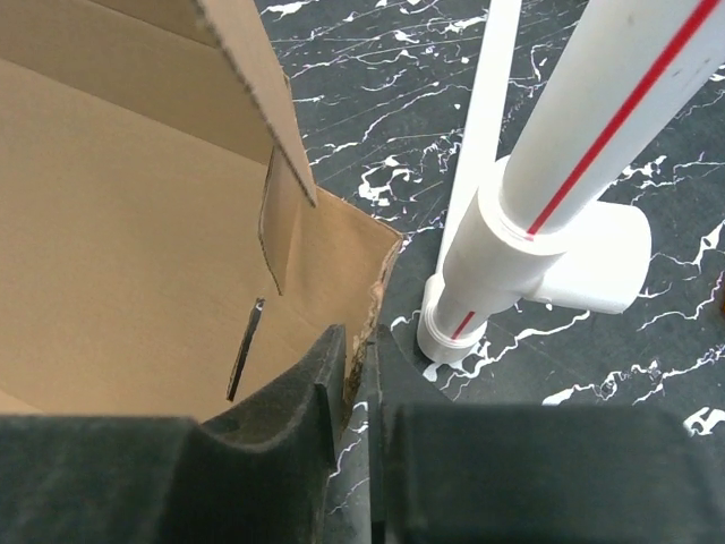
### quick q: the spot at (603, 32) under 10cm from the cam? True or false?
true

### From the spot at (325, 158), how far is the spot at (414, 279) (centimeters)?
11.1cm

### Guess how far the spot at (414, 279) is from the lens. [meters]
0.320m

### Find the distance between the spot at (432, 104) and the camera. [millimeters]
377mm

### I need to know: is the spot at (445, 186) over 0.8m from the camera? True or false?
false

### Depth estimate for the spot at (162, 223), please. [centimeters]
24.2cm

